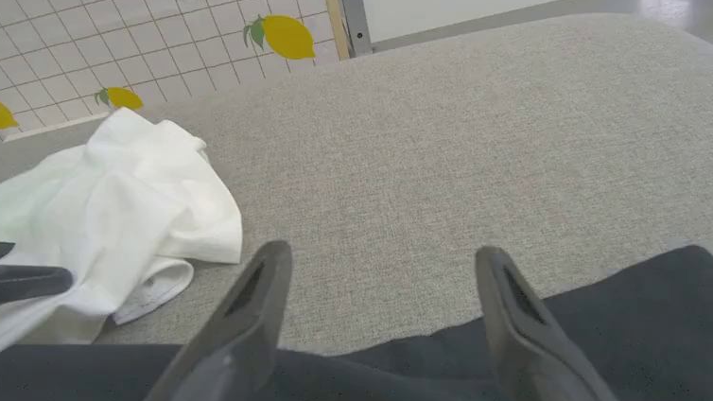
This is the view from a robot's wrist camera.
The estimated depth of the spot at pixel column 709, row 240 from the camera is 0.201 m.
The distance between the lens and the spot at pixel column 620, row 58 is 0.330 m.
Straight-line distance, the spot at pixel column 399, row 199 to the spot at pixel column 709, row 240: 0.143 m.
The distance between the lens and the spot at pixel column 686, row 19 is 1.139 m.
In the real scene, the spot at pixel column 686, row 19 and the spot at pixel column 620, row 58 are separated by 1.085 m, point to point.
